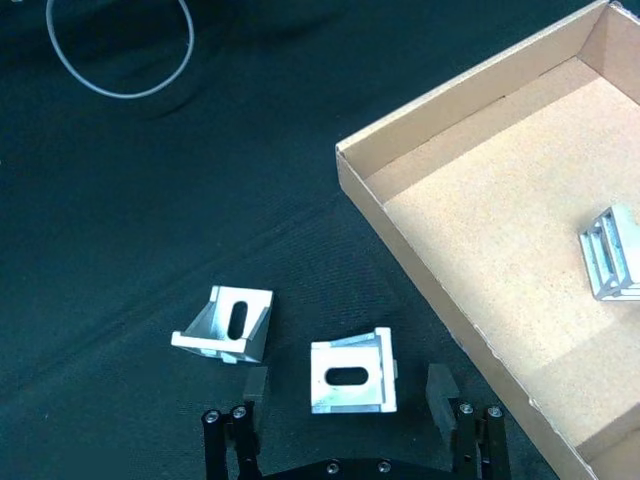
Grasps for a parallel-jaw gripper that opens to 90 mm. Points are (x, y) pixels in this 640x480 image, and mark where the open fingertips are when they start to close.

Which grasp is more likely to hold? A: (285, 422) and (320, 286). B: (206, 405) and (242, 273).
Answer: B

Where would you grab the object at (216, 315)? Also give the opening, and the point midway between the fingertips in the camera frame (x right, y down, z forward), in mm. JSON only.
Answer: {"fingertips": [[184, 315], [287, 327]], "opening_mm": 57, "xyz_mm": [-45, 43, 210]}

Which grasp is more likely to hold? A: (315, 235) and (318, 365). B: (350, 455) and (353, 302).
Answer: B

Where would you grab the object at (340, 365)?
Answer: [[362, 310], [371, 445]]

